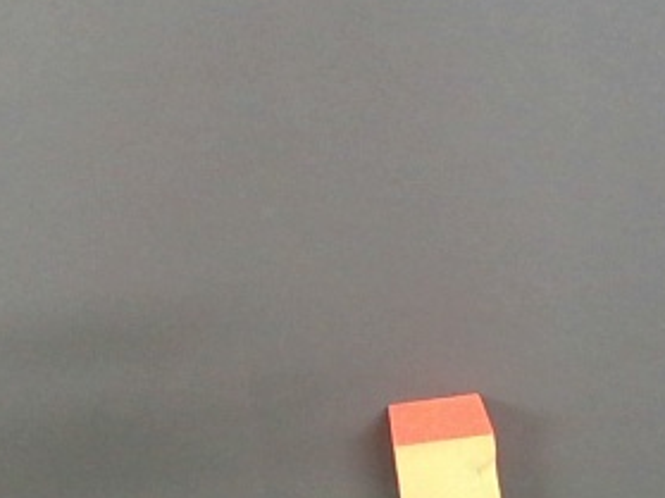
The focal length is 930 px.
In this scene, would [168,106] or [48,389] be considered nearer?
[168,106]

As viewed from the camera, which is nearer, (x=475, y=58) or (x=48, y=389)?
(x=475, y=58)

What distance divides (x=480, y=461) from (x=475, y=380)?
0.211ft

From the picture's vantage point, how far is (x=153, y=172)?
574mm

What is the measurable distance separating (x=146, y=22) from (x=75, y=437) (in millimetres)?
280

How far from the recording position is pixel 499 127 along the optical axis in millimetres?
568

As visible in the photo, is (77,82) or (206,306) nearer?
(77,82)

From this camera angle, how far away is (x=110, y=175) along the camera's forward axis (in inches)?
22.59

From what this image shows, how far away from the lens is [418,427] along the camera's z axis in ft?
1.909

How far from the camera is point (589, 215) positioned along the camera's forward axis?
582mm

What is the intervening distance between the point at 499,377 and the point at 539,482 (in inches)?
3.19

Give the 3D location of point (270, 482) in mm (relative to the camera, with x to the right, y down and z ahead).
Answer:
(-43, 158, 626)

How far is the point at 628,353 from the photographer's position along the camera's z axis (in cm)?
60.5

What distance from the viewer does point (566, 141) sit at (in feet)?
1.872

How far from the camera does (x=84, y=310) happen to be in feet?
1.954

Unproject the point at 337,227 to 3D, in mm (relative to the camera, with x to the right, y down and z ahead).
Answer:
(2, -14, 583)

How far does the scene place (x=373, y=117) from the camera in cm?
56.6

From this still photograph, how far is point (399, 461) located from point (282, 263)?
0.142m

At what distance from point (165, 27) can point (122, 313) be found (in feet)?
0.607

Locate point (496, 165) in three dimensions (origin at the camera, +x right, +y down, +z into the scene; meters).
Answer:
(0.100, -0.051, 0.574)

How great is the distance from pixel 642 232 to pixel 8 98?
40.3cm
